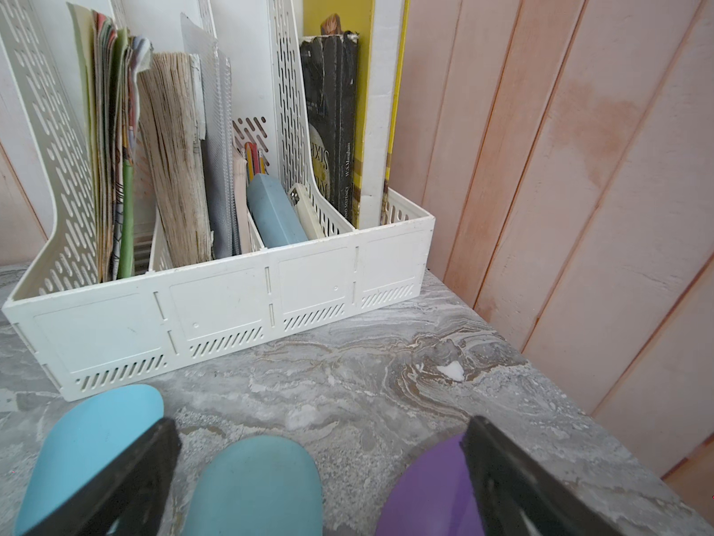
Prompt: How far off is the teal shovel at (255, 487) from whoever took this picture? No need to be exact.
Response: The camera is separated from the teal shovel at (255, 487) by 18 cm.

Prompt: Can you tell how far the point at (525, 364) is from the camera? No need to be exact.
Response: The camera is separated from the point at (525, 364) by 28 cm.

Prompt: Camera distance of the point at (522, 472)? No need to be exact.
Response: From the lens, the point at (522, 472) is about 7 cm away.

Prompt: Could you estimate how far the point at (359, 165) is from the camera? No need to be exact.
Response: From the lens, the point at (359, 165) is about 31 cm away.

Prompt: What's the depth to the point at (76, 334)? No need to be exact.
Response: The estimated depth of the point at (76, 334) from the camera is 19 cm.

Prompt: Compute the depth of the point at (503, 87) in camera coordinates. No need to be exact.
Response: The photo places the point at (503, 87) at a depth of 29 cm.

Prompt: How far away does the point at (456, 176) sit from the point where this was shot? No need to be exact.
Response: By my estimate, the point at (456, 176) is 35 cm from the camera.

